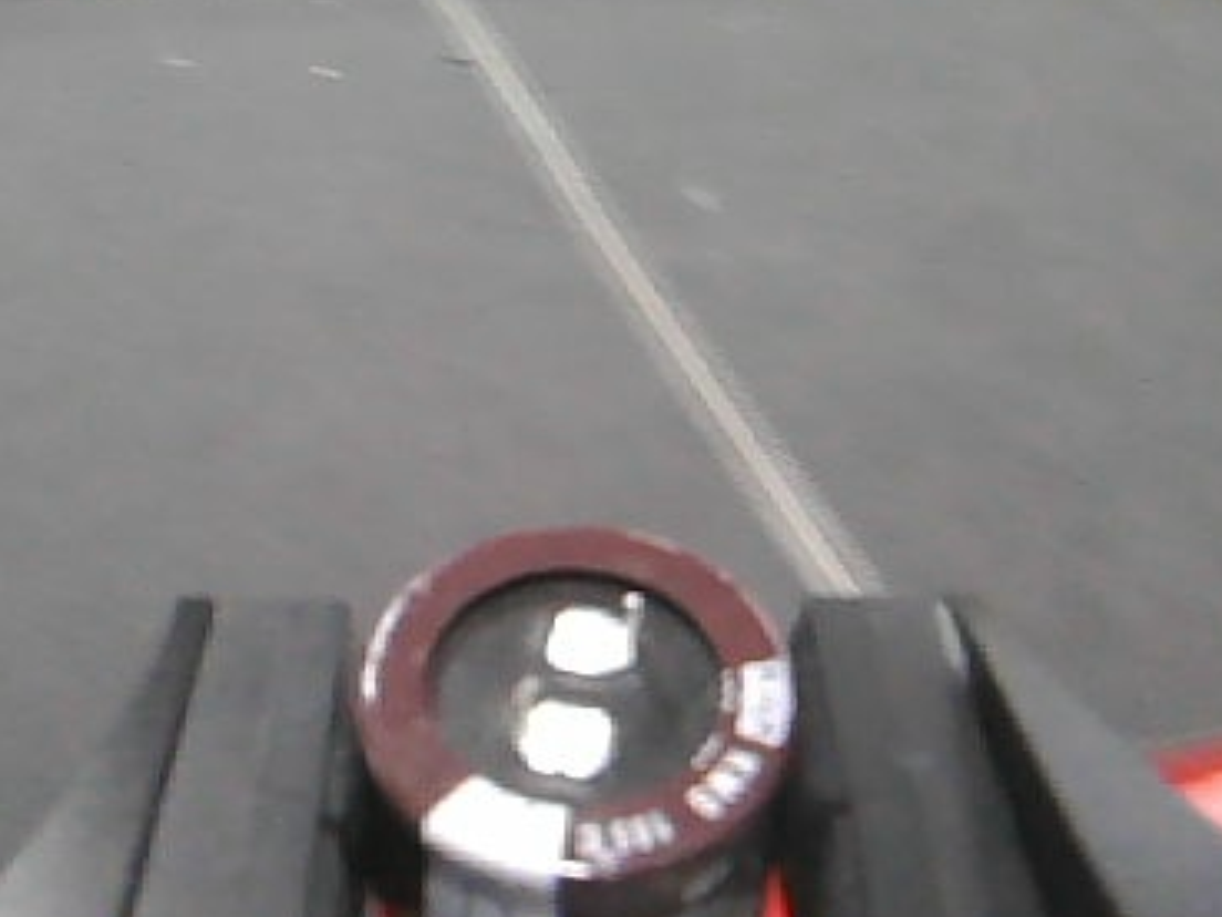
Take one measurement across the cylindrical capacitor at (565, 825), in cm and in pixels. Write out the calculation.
Actual span ~ 2.3 cm
Edge pixels: (400, 825), (765, 825)
Apparent span = 765 - 400 = 365 px
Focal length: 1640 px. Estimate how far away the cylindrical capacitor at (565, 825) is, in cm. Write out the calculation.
Depth = focal length * actual span / apparent span = 1640 * 2.3 / 365 = 10.3 cm
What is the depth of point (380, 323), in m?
0.759
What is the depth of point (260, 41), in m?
1.011
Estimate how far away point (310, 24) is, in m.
1.035
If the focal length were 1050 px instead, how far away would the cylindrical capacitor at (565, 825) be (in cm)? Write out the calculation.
Depth = focal length * actual span / apparent span = 1050 * 2.3 / 365 = 6.6 cm
